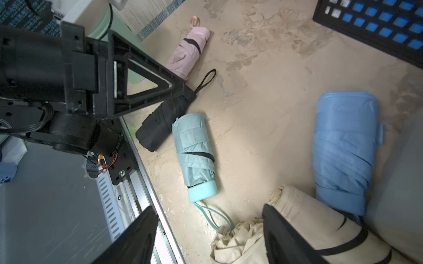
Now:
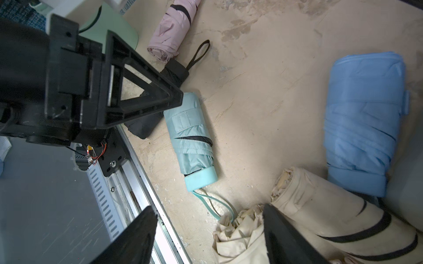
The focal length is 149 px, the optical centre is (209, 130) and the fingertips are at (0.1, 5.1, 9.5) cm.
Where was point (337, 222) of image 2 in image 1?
[321, 235]
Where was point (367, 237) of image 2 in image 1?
[347, 250]
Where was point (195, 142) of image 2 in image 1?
[199, 157]
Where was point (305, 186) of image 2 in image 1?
[293, 202]
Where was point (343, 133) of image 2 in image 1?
[328, 156]
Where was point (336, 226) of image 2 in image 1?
[320, 239]
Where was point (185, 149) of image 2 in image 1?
[190, 163]
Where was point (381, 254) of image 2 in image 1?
out of view
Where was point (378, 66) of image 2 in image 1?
[355, 103]
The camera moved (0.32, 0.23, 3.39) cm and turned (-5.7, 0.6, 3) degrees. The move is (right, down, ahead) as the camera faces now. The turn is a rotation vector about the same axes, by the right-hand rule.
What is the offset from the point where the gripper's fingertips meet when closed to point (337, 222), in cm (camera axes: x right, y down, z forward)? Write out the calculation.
Same point in image 1: (321, 235)
Lens distortion: small
Without the rotation = (321, 235) rotated by (5.7, -0.6, -3) degrees = (317, 208)
Disparity in x = 317 - 337 = -20 px
Pixels from centre = 317 - 209 = 108 px
Depth = (focal length * move right - pixels from centre * move ahead) / disparity = (149 * 0.32 - 108 * 3.39) / (-20) = (47.68 - 366.12) / (-20) = -318.44 / (-20) = 15.9 cm
Right of the camera ≈ 13.8 cm
Down from the camera ≈ 9.2 cm
From the fingertips = (right, down, depth) - fingertips = (13.8, 9.2, 15.9) - (0.1, 5.1, 9.5) = (13.7, 4.1, 6.4) cm
Is that point where the fingertips would close? no
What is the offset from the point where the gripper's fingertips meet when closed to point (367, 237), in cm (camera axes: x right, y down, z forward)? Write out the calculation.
Same point in image 1: (347, 250)
Lens distortion: small
Without the rotation = (347, 250) rotated by (5.7, -0.6, -3) degrees = (340, 220)
Disparity in x = 340 - 367 = -27 px
Pixels from centre = 340 - 209 = 131 px
Depth = (focal length * move right - pixels from centre * move ahead) / disparity = (149 * 0.32 - 131 * 3.39) / (-27) = (47.68 - 444.09) / (-27) = -396.41 / (-27) = 14.7 cm
Right of the camera ≈ 15.8 cm
Down from the camera ≈ 9.9 cm
From the fingertips = (right, down, depth) - fingertips = (15.8, 9.9, 14.7) - (0.1, 5.1, 9.5) = (15.7, 4.8, 5.2) cm
Is that point where the fingertips would close? no
